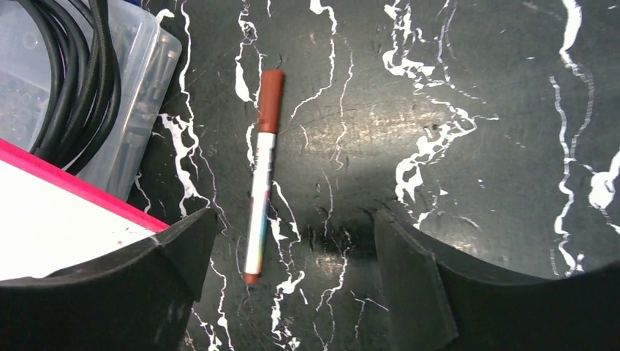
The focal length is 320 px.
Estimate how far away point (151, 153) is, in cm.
22.9
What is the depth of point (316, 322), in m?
0.212
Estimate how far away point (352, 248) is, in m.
0.206
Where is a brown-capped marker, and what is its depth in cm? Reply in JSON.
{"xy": [262, 179], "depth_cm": 21.1}
